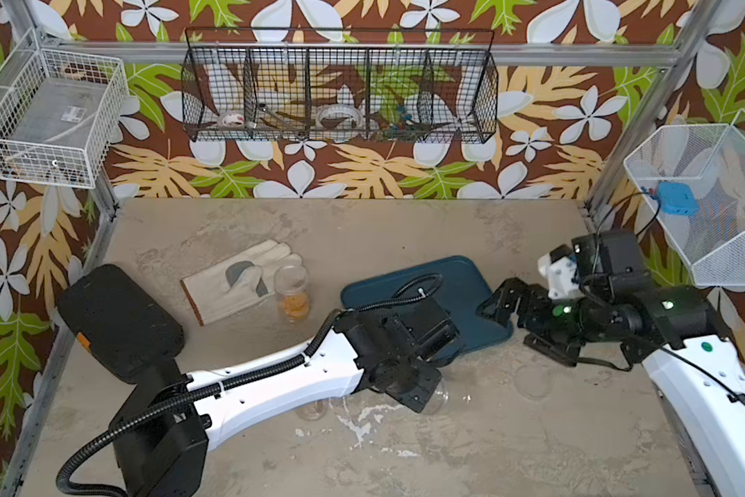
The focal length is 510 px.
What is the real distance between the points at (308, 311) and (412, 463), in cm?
34.5
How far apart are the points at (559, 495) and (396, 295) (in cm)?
45.8
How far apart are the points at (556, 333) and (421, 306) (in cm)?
17.3
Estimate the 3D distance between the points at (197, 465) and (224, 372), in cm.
8.5
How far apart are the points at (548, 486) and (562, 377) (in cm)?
21.5
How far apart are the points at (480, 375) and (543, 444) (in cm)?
15.6
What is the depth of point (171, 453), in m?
0.434
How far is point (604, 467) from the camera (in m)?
0.854
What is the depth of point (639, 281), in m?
0.557
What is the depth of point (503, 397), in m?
0.930
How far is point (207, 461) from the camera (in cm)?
44.9
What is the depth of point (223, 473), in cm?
84.4
